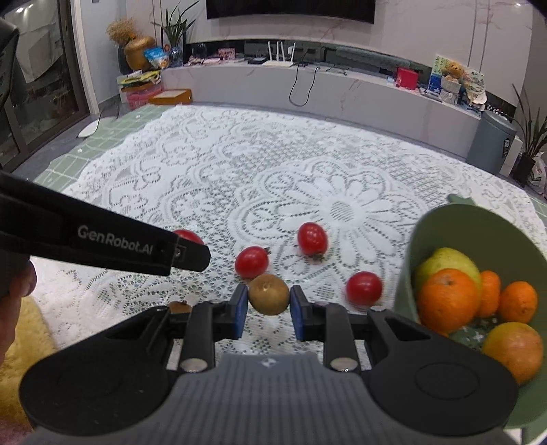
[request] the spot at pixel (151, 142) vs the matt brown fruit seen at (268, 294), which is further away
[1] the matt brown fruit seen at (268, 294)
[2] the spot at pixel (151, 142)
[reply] 2
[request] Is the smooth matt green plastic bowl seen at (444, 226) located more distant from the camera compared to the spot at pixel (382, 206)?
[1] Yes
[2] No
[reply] 2
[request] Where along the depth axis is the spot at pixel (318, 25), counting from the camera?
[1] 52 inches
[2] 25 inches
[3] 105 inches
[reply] 1
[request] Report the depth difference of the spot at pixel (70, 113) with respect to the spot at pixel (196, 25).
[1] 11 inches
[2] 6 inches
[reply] 1
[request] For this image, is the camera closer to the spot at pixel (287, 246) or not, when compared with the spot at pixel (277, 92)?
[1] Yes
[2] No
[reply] 1
